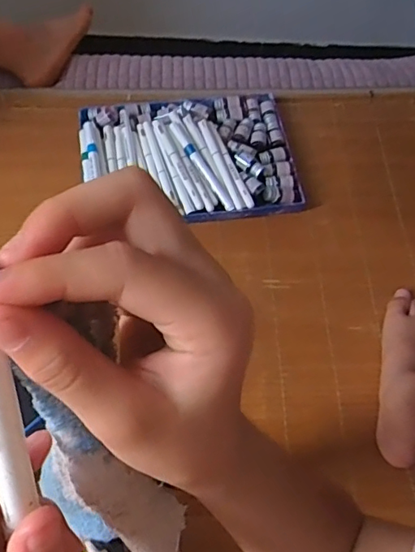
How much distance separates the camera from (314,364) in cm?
54.4

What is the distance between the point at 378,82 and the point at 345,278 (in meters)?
0.343

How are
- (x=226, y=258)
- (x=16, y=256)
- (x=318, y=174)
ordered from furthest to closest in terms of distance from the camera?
(x=318, y=174), (x=226, y=258), (x=16, y=256)

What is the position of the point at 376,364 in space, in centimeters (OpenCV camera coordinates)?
(18.0, 9.4, 53.4)

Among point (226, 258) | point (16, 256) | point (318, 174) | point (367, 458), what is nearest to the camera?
point (16, 256)

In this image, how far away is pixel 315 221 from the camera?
638 mm

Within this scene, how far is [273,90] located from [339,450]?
0.512m

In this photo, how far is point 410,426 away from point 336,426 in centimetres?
9.5

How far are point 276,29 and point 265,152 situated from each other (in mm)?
888

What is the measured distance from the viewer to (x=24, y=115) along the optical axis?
27.46 inches

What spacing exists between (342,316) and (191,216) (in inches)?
8.49

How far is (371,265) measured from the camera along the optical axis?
607mm

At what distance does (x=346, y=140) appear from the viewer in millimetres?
694

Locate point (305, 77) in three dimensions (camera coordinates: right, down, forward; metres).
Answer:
(0.150, -0.303, 0.764)

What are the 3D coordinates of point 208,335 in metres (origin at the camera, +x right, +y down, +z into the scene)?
(0.000, 0.016, 0.133)

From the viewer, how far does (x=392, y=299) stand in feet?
1.861

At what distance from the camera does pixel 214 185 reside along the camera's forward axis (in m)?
0.632

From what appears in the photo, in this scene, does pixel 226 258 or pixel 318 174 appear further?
pixel 318 174

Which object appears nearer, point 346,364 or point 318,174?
point 346,364

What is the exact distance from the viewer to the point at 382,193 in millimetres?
642

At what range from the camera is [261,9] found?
137.2cm

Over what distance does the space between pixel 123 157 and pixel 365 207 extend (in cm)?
31.5
